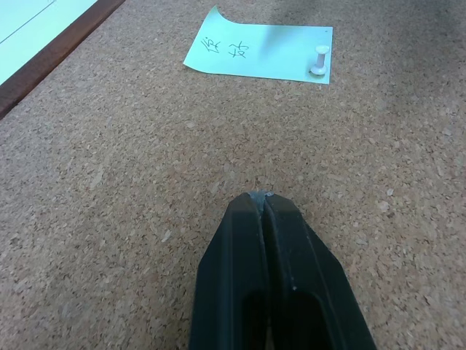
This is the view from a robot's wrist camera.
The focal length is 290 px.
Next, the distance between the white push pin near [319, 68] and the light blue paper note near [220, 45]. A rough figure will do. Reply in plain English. The estimated distance from the light blue paper note near [220, 45] to the white push pin near [319, 68] is 6 centimeters.
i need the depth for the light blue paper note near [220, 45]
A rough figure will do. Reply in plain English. From the lens, the light blue paper note near [220, 45] is about 17 centimeters away.
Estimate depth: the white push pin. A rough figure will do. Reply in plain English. Looking through the camera, the white push pin is about 14 centimeters away.
